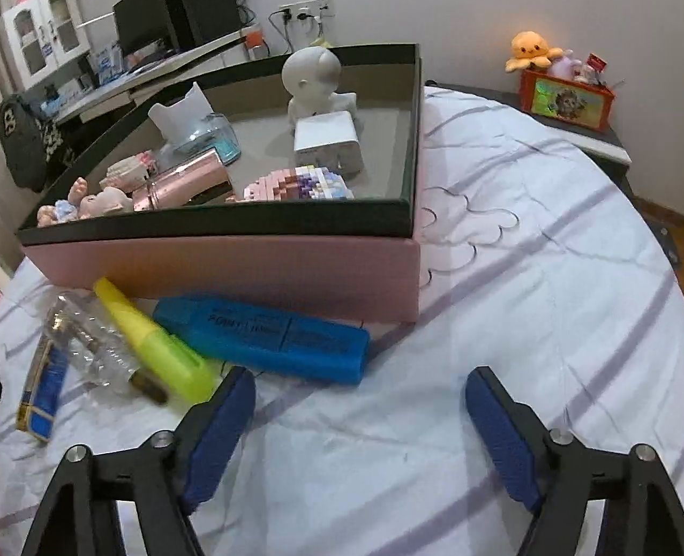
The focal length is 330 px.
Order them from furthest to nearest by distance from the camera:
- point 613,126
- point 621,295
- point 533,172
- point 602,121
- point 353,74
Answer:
point 613,126, point 602,121, point 353,74, point 533,172, point 621,295

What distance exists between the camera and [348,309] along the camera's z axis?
0.416 feet

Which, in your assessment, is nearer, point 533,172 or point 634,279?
point 634,279

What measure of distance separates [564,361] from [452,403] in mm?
48

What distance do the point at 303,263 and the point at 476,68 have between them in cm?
128.5

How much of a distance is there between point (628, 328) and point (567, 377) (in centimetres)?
4.4

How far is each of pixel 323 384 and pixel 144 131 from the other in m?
0.319

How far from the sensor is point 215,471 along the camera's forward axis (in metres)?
0.073

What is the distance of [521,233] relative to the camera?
0.145 meters

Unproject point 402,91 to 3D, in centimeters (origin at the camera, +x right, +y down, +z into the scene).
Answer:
(5.0, -16.2, 25.1)

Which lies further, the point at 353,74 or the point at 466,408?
the point at 353,74

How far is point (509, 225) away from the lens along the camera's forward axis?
0.490 ft

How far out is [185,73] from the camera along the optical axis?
0.895 meters

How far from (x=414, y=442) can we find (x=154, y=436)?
0.259 feet

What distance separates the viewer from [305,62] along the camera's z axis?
19.1cm

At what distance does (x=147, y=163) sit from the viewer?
0.786 ft

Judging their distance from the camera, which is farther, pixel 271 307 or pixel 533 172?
pixel 533 172

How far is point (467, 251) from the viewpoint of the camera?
143 millimetres

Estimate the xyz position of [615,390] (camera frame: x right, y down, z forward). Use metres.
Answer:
(0.104, 0.042, 0.088)

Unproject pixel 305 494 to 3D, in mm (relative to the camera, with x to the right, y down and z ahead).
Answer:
(-13, 70, 91)

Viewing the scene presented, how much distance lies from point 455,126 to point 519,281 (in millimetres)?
145

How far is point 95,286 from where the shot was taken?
0.487 ft

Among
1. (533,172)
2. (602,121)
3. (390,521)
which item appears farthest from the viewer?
(602,121)
